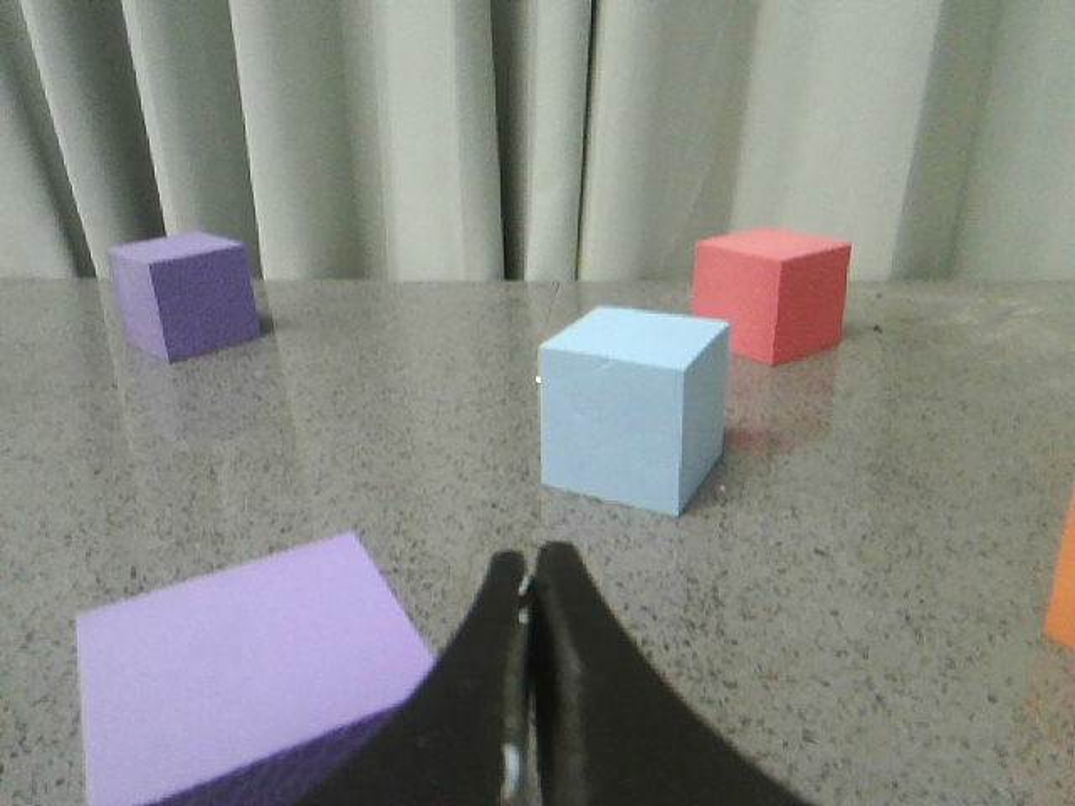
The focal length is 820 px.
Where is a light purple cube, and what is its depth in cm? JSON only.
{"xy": [185, 289], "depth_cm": 48.7}
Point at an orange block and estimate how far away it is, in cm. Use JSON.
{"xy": [1062, 608], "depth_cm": 24.5}
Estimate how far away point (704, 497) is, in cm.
33.2
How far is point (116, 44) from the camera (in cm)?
64.6
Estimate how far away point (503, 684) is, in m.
0.079
